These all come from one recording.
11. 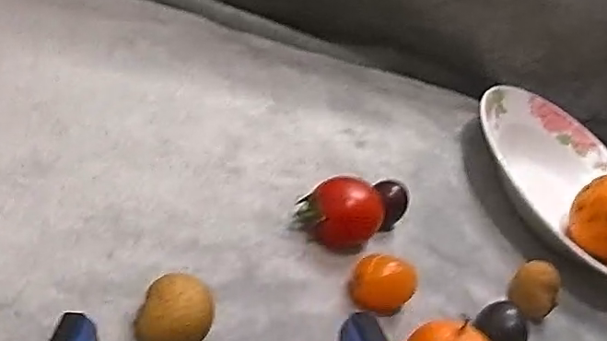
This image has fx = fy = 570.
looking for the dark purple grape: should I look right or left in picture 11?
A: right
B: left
A
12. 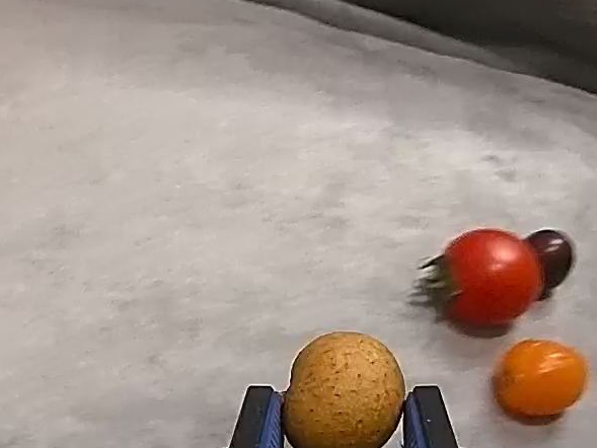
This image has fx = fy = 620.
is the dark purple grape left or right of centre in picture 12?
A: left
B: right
B
